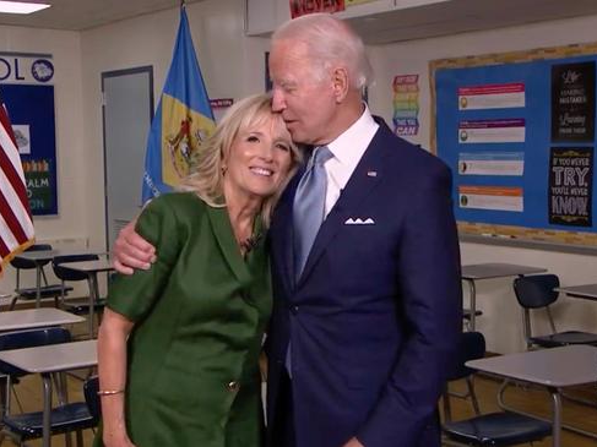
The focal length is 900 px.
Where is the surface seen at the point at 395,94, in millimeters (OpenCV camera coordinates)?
(727, -966, 6765)

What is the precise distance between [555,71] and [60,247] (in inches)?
204

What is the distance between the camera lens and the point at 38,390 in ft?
18.5

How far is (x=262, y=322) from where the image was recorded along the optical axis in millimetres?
1806

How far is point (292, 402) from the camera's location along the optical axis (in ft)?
5.68

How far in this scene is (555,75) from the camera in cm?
553

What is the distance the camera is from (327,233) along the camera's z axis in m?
1.62

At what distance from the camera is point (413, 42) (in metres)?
6.54

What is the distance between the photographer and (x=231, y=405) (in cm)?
183

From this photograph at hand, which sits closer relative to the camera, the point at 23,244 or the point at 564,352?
the point at 564,352

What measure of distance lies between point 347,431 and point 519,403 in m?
3.86

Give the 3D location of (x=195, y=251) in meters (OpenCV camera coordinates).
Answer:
(-0.20, 0.06, 1.76)

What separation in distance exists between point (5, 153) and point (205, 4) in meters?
2.16

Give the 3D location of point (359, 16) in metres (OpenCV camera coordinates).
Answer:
(0.38, -1.29, 5.59)

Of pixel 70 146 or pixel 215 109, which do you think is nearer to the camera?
pixel 215 109

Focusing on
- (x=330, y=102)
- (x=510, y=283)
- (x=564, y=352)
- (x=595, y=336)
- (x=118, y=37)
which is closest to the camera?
(x=330, y=102)

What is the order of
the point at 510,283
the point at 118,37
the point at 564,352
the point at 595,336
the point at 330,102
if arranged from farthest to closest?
the point at 118,37, the point at 510,283, the point at 595,336, the point at 564,352, the point at 330,102

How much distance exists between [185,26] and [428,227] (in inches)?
210

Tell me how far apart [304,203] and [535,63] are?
14.2ft

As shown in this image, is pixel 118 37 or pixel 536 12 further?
pixel 118 37

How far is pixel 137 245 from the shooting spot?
5.68 ft

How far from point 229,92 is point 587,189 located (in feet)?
9.30

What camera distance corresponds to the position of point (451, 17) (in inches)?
218
